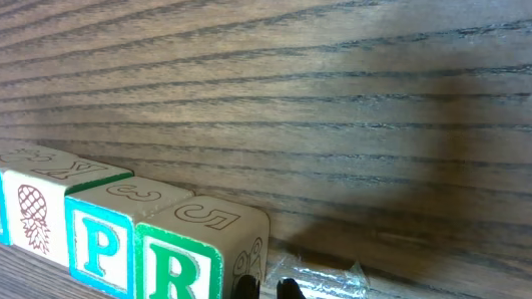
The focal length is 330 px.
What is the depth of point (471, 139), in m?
0.083
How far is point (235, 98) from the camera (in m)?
0.106
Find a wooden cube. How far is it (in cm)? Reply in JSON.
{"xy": [202, 240], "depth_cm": 8.6}
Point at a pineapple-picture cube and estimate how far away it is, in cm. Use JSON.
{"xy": [37, 187], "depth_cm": 10.7}
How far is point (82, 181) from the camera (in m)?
0.109
